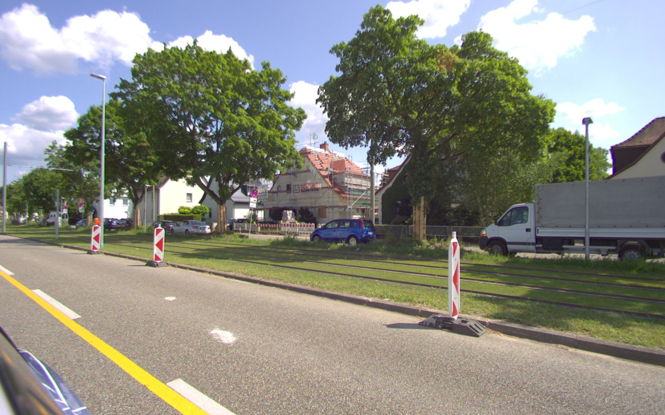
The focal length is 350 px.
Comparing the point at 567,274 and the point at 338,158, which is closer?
the point at 567,274

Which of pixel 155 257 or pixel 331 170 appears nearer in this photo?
pixel 155 257

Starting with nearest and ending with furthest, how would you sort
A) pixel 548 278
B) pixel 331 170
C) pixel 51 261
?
1. pixel 548 278
2. pixel 51 261
3. pixel 331 170

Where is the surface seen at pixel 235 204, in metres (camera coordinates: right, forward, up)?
(-13.77, 49.33, 0.47)

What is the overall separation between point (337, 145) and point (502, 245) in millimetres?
8932

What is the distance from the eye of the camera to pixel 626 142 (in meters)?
23.8

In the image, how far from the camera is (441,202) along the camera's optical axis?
23.4 metres

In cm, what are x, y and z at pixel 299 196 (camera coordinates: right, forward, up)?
(-376, 3949, 116)

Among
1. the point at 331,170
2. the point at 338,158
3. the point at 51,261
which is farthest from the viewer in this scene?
the point at 338,158

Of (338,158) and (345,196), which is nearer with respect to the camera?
(345,196)

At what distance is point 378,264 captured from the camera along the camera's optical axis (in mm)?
11840

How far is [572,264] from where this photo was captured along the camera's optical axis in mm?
10835

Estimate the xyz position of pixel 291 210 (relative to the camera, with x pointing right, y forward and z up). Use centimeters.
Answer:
(-481, 4014, -29)

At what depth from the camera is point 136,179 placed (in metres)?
35.5

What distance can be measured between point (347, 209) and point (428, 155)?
1886 cm

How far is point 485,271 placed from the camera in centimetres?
987

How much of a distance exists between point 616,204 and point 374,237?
10308mm

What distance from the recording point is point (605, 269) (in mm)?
10084

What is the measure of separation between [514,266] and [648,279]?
3129mm

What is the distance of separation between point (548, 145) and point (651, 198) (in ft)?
11.3

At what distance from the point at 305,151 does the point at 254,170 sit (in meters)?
12.4

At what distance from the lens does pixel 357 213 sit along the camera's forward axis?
39627 millimetres

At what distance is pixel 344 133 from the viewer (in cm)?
1648
